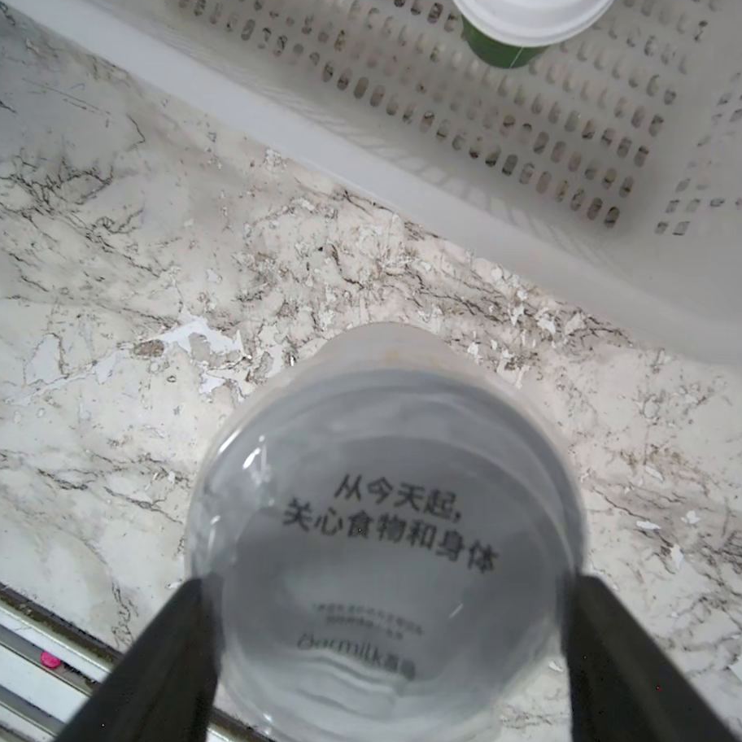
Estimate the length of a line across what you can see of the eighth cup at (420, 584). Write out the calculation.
Physical size: about 6.2 cm
Edges: (213, 440), (539, 666)
Size in pixels = sqrt((539 - 213)^2 + (666 - 440)^2) = 397 px
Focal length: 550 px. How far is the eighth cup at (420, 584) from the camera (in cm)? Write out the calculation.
Depth = focal length * physical size / size in pixels = 550 * 6.2 / 397 = 8.6 cm
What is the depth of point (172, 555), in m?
0.30
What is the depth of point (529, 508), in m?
0.09
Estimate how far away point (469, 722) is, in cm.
8.6
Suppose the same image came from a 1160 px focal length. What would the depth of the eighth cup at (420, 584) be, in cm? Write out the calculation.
Depth = focal length * physical size / size in pixels = 1160 * 6.2 / 397 = 18.1 cm
